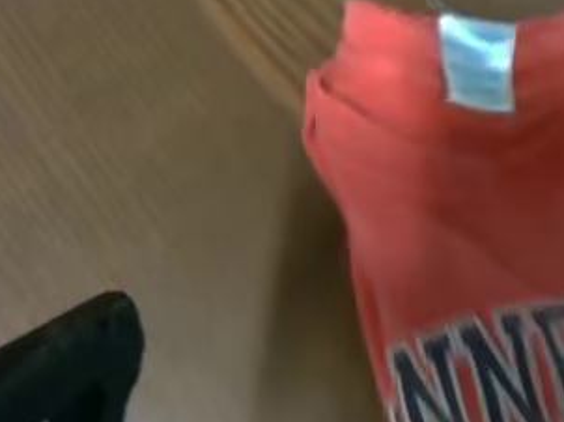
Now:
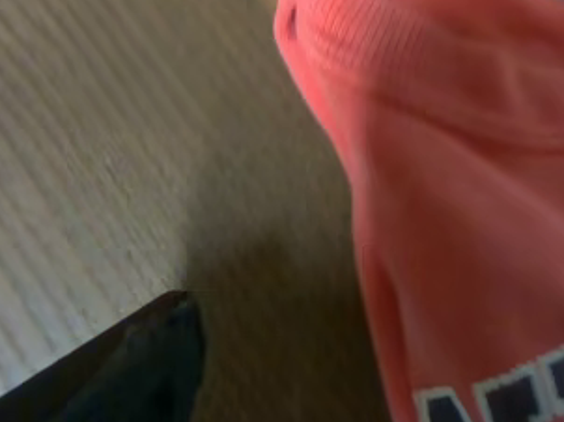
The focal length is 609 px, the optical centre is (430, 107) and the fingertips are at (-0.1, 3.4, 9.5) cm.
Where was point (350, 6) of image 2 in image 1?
[347, 126]
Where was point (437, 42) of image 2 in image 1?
[399, 146]
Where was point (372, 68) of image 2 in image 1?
[362, 162]
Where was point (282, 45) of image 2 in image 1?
[307, 145]
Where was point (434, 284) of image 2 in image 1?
[400, 283]
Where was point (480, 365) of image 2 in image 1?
[420, 329]
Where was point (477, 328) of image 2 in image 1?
[419, 309]
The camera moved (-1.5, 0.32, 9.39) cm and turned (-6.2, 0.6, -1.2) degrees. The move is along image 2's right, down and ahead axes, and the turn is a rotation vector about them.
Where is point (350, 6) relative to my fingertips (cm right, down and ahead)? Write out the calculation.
Match in image 1: (347, 126)
Lens distortion: small
Without the rotation = (347, 126) rotated by (6.2, -0.6, 1.2) degrees = (341, 58)
Parallax in y = 58 - 6 = 52 px
Pixels from centre = 58 - 107 = -49 px
Depth = (focal length * move down - pixels from centre * move ahead) / parallax = (609 * 0.32 - (-49) * 9.39) / 52 = (194.88 - (-460.11)) / 52 = 654.99 / 52 = 12.6 cm
Right of the camera = (x - centre x) * depth / focal length = (350 - 430) * 12.6 / 609 = -1.7 cm
Down from the camera = (y - centre y) * depth / focal length = (6 - 107) * 12.6 / 609 = -2.1 cm
From the fingertips = (right, down, depth) - fingertips = (-1.7, -2.1, 12.6) - (-0.1, 3.4, 9.5) = (-1.6, -5.5, 3.1) cm
If I closed now, would that point be between the fingertips? no
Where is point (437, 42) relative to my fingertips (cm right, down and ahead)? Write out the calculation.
Match in image 1: (399, 146)
Lens distortion: small
Without the rotation = (399, 146) rotated by (6.2, -0.6, 1.2) degrees = (393, 79)
Parallax in x = 393 - 437 = -44 px
Pixels from centre = 393 - 430 = -37 px
Depth = (focal length * move right - pixels from centre * move ahead) / parallax = (609 * (-1.5) - (-37) * 9.39) / (-44) = (-913.5 - (-347.43)) / (-44) = -566.07 / (-44) = 12.9 cm
Right of the camera = (x - centre x) * depth / focal length = (437 - 430) * 12.9 / 609 = 0.1 cm
Down from the camera = (y - centre y) * depth / focal length = (42 - 107) * 12.9 / 609 = -1.4 cm
From the fingertips = (right, down, depth) - fingertips = (0.1, -1.4, 12.9) - (-0.1, 3.4, 9.5) = (0.2, -4.8, 3.4) cm
If I closed now, would that point be between the fingertips? no
